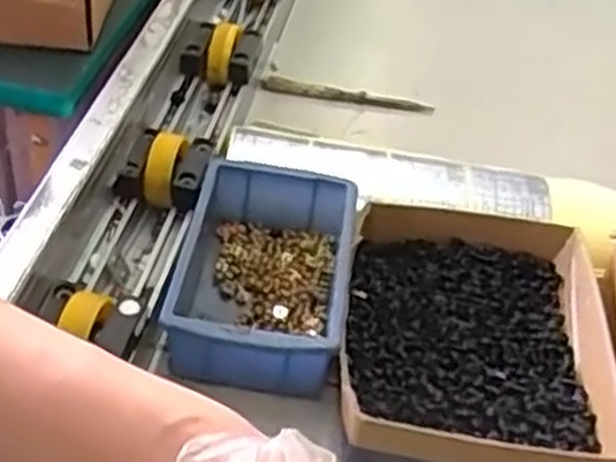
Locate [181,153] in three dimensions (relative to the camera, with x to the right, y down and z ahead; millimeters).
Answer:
(-80, -49, 537)

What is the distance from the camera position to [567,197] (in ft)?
2.058

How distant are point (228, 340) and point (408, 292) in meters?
0.132

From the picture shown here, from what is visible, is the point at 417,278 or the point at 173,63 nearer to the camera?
the point at 417,278

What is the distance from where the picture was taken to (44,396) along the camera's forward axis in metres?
0.279

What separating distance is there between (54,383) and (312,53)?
954 mm

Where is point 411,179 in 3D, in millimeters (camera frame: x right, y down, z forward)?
(72, -36, 601)

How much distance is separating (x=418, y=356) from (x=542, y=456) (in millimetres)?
89

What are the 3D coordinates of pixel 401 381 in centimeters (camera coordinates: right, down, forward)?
(4.9, 7.9, 46.1)

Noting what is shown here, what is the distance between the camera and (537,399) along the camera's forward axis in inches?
18.40

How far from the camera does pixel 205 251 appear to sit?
0.546m

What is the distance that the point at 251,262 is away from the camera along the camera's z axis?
0.537 metres

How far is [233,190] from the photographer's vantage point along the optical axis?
553mm

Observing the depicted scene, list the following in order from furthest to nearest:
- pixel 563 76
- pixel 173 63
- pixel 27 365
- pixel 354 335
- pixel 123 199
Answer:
pixel 563 76, pixel 173 63, pixel 123 199, pixel 354 335, pixel 27 365

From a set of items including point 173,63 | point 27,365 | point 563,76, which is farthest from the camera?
point 563,76

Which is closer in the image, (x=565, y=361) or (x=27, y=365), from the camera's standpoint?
(x=27, y=365)

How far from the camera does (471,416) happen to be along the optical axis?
0.452m

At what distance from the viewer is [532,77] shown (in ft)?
3.478

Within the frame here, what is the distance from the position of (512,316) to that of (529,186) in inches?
4.41

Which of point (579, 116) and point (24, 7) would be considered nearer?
point (24, 7)

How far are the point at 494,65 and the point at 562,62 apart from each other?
0.259 feet

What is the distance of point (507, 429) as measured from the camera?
44.8 cm
